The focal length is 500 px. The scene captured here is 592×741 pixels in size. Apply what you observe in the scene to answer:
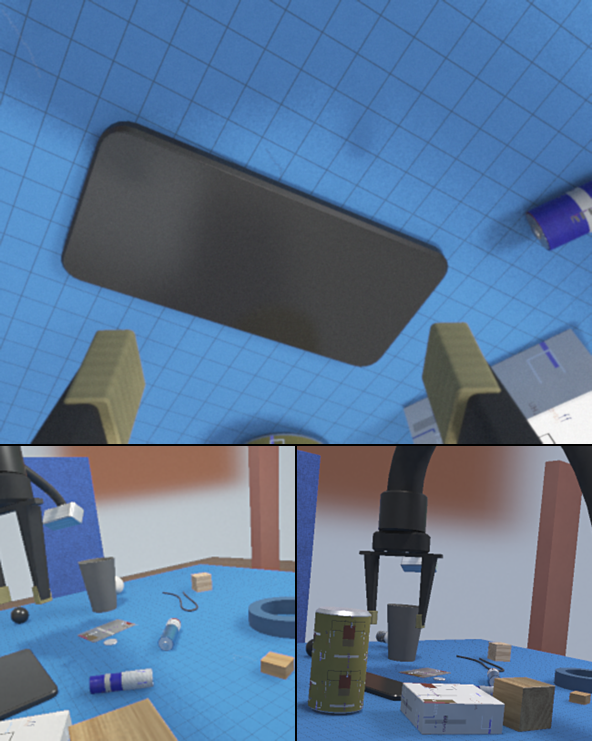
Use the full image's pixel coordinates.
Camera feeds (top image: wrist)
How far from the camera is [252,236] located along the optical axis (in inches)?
7.84

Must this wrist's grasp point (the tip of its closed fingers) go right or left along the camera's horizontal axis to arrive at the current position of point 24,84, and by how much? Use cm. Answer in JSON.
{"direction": "left", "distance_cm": 9.0}

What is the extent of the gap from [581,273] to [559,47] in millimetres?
109

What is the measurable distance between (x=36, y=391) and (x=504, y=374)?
0.765 feet

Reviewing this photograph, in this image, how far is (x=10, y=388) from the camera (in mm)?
244

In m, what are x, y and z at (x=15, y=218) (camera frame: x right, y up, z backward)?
(-0.110, 0.001, -0.197)

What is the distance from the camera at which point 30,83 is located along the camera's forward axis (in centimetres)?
17.1

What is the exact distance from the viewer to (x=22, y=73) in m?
0.169

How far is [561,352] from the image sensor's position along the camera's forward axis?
243mm

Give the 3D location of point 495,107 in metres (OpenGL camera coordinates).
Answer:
(0.074, 0.043, -0.187)

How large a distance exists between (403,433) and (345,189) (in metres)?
0.163

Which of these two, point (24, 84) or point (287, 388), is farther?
point (287, 388)

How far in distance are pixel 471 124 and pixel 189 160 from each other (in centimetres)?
10.6

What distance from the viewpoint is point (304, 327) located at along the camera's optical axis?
22.6 cm

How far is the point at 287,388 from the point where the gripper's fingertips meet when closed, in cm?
14.7

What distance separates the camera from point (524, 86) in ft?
0.602

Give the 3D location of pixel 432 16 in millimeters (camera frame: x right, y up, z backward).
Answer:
(46, 69, -169)

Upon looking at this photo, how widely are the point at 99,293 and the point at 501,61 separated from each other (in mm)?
186

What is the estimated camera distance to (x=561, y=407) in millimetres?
226

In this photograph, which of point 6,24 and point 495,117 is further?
point 495,117

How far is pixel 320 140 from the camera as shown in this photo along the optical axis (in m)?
0.189

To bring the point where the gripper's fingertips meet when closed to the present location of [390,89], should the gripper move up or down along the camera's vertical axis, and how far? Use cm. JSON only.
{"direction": "up", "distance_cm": 8.0}

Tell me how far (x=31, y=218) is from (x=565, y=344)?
0.248 meters

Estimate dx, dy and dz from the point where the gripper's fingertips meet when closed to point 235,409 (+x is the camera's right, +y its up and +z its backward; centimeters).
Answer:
(-2.9, -6.7, -14.3)

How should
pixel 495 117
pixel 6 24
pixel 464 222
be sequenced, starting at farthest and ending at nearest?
1. pixel 464 222
2. pixel 495 117
3. pixel 6 24

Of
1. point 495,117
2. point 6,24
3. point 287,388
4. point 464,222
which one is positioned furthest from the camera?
point 287,388
